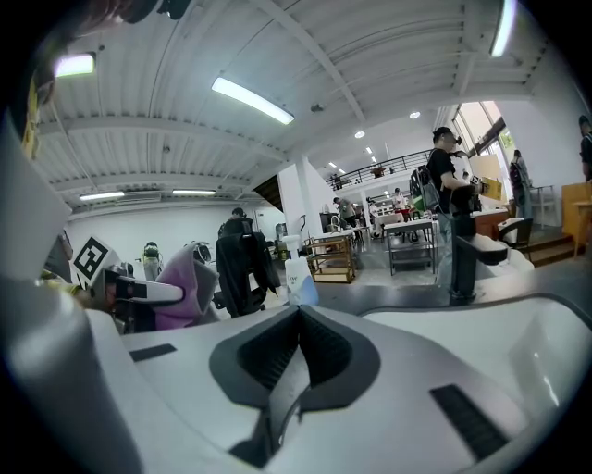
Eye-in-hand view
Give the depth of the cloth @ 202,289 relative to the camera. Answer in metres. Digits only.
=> 0.202
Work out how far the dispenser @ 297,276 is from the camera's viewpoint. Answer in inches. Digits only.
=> 10.0
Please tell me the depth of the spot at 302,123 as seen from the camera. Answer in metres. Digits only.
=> 2.179
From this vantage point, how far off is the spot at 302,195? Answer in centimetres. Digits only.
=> 298.8
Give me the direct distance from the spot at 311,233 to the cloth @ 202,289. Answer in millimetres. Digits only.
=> 2841
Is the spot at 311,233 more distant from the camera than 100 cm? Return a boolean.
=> True
